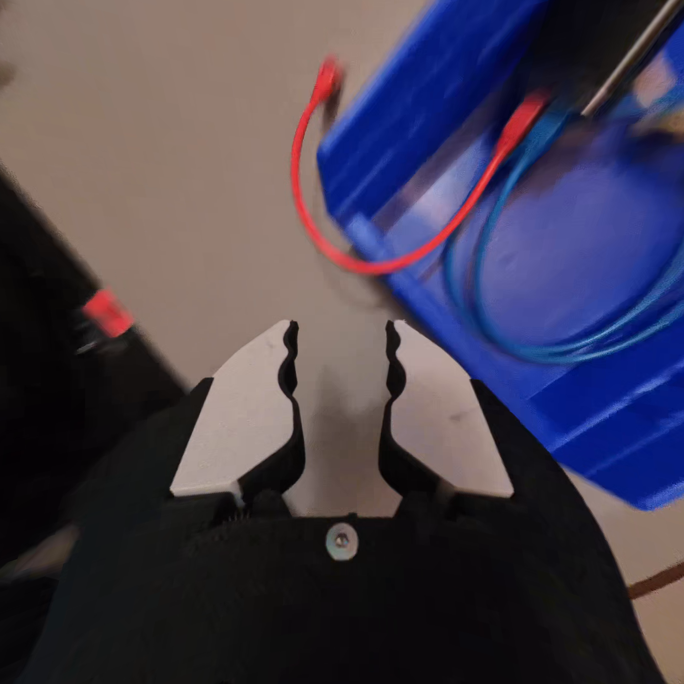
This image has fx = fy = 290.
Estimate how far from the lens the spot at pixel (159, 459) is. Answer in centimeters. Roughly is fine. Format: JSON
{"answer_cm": 7}
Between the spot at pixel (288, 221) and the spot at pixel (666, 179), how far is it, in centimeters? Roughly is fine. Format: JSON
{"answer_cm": 25}
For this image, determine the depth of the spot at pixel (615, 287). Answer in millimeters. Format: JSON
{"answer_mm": 198}
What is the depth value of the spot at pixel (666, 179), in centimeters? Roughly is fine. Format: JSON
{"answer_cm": 18}
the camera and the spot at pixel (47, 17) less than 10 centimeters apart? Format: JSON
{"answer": false}
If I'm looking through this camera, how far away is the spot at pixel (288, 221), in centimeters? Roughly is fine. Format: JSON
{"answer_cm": 23}
